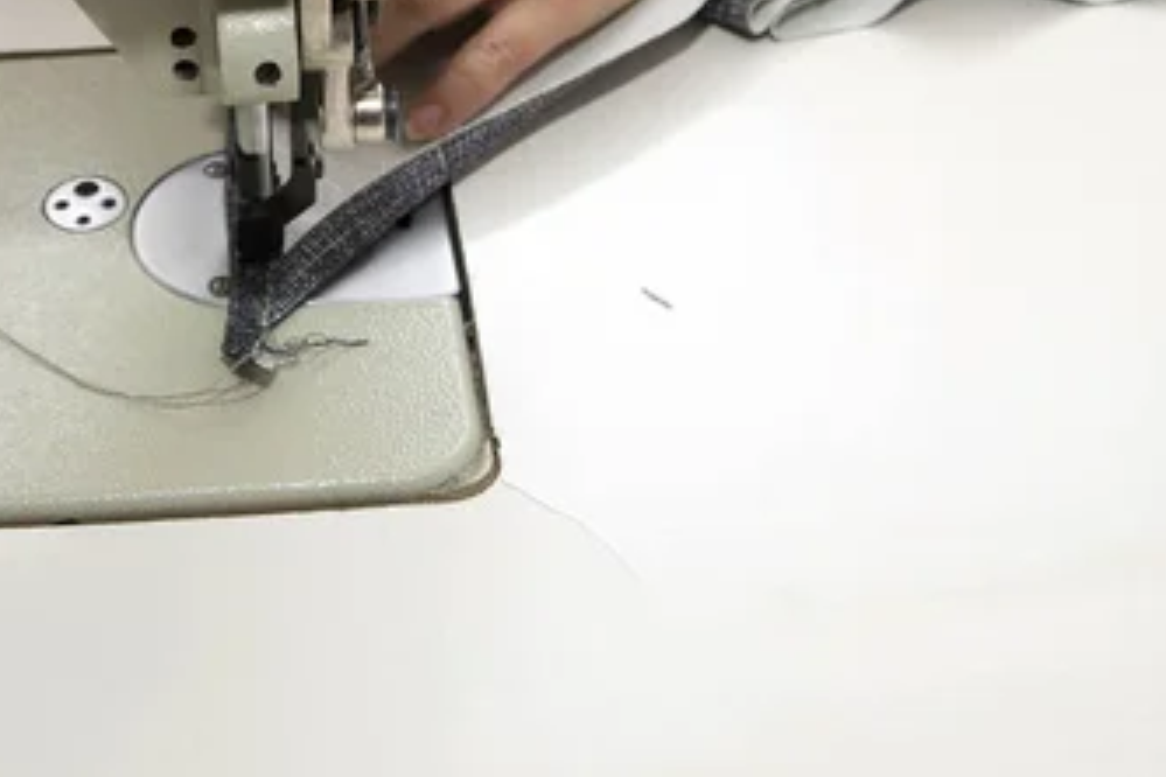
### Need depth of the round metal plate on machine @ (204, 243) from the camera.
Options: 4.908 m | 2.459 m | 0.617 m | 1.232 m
0.617 m

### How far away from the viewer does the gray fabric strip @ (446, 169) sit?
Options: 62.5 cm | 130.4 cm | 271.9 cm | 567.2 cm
62.5 cm

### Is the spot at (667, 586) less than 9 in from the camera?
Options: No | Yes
No

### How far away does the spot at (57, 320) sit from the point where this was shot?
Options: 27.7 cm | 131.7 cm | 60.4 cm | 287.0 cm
60.4 cm

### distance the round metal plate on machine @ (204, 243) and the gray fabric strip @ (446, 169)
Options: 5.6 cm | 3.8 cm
5.6 cm

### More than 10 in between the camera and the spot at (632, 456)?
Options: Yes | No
Yes

